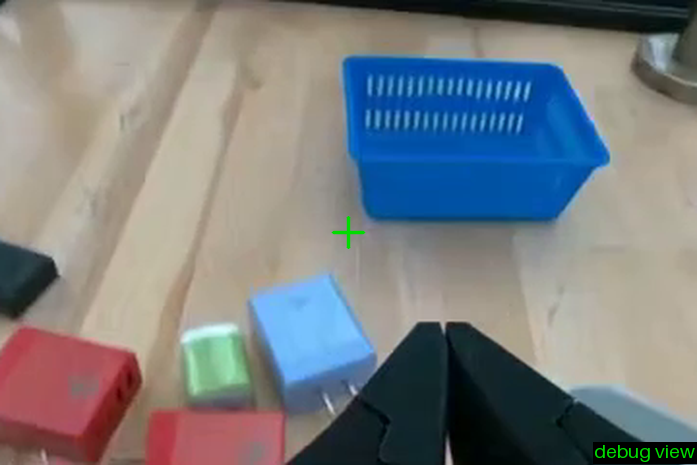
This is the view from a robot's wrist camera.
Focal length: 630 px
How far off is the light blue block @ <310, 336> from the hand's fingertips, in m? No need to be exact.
approximately 0.19 m
